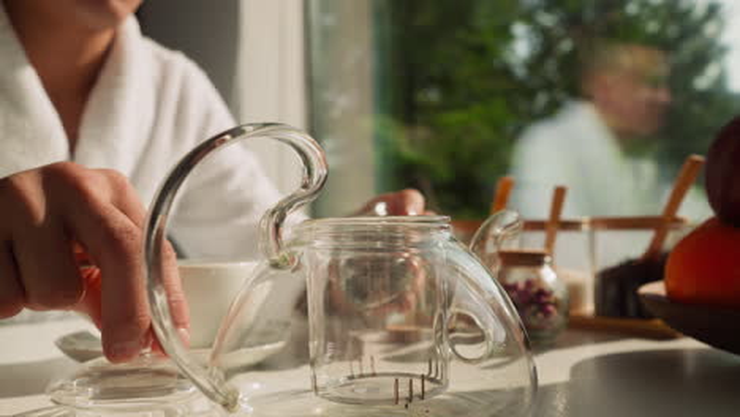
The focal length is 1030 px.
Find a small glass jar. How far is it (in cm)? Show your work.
Location: (535, 293)
Edges: (516, 250), (554, 341)
Span in pixels = sqrt((554 - 516)^2 + (341 - 250)^2) = 99 px
Real span: about 7.9 cm
Depth = focal length * real span / span in pixels = 1030 * 7.9 / 99 = 82.2 cm
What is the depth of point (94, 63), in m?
1.19
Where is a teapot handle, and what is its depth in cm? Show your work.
Location: (268, 237)
Edges: (169, 354), (277, 123)
Span in pixels = sqrt((277 - 169)^2 + (354 - 123)^2) = 255 px
Real span: about 13.1 cm
Depth = focal length * real span / span in pixels = 1030 * 13.1 / 255 = 52.9 cm
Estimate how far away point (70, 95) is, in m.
1.18
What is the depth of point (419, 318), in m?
0.58
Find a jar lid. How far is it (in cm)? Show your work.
Location: (524, 258)
Edges: (498, 258), (549, 258)
Span in pixels = 549 - 498 = 51 px
Real span: about 4.1 cm
Depth = focal length * real span / span in pixels = 1030 * 4.1 / 51 = 82.8 cm
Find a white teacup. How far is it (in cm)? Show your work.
Location: (211, 294)
Edges: (193, 348), (220, 262)
Span in pixels = sqrt((220 - 193)^2 + (348 - 262)^2) = 90 px
Real span: about 6.1 cm
Depth = focal length * real span / span in pixels = 1030 * 6.1 / 90 = 69.8 cm
